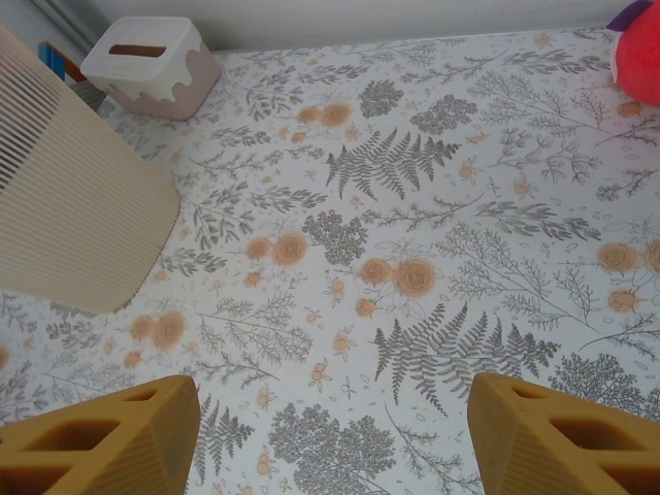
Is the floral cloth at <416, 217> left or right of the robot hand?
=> Right.
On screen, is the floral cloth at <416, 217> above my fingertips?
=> Yes.
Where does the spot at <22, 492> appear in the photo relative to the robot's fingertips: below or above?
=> Below.
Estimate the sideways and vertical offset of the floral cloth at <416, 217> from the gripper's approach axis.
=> Right: 8.9 cm, down: 9.1 cm.
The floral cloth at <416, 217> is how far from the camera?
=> 43.1 cm.
